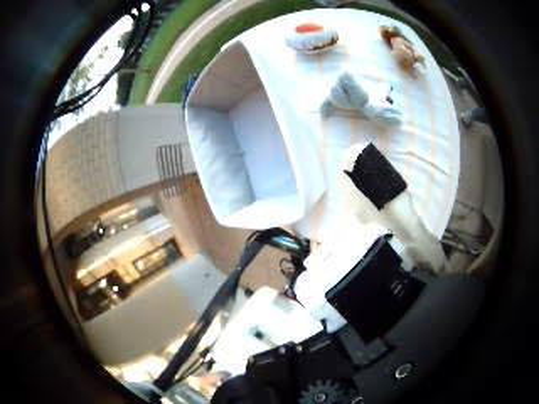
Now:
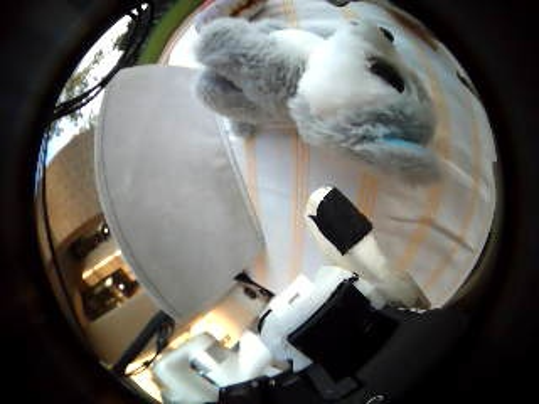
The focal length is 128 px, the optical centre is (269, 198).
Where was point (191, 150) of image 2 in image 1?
[298, 114]
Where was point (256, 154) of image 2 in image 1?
[330, 125]
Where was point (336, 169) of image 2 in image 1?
[370, 132]
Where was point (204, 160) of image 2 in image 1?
[303, 122]
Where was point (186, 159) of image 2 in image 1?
[298, 117]
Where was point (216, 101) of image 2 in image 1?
[338, 95]
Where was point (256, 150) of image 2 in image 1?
[330, 123]
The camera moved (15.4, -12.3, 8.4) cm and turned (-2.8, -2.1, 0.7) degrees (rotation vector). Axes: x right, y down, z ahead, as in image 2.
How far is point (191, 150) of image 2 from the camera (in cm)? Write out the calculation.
Match in image 1: (298, 114)
Lens distortion: too large to triangulate
Depth by eye ≈ 13.0 cm
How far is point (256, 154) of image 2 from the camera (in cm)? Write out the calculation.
Match in image 1: (330, 125)
Lens distortion: too large to triangulate
Depth by eye ≈ 14.4 cm
